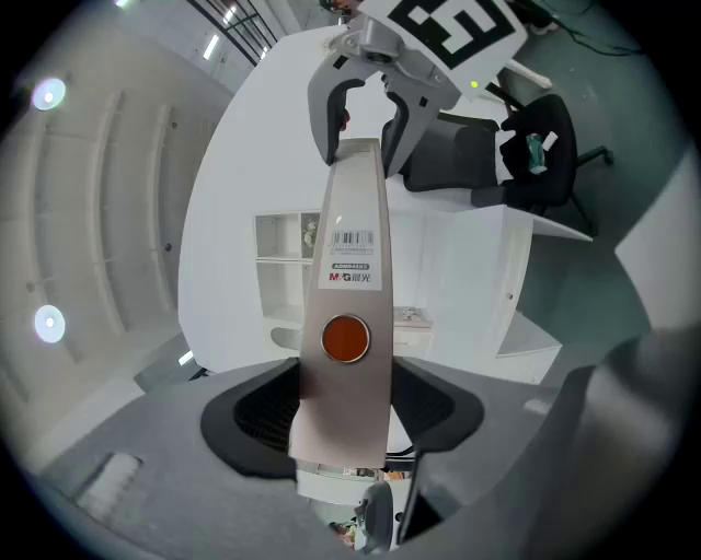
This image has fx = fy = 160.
Work out how far the surface at x=343, y=280 is from the camera's viewpoint.
roughly 12.4 centimetres
Measure the straight-line distance from the surface at x=200, y=265 to the surface at x=329, y=388.
roughly 198.9 centimetres
I'd like the distance from the camera to the surface at x=356, y=338.
roughly 11.0 centimetres
For the surface at x=377, y=228 and the surface at x=329, y=388, which is farther from the camera?
the surface at x=377, y=228
Between the surface at x=408, y=270 and the surface at x=271, y=315, what's the distance?
roughly 105.4 centimetres
Given 50 centimetres, is the surface at x=408, y=270 nearer the camera than that? Write 1 for yes and 0 for no.
0
What depth does the camera see the surface at x=271, y=315 at?
roughly 115.0 centimetres
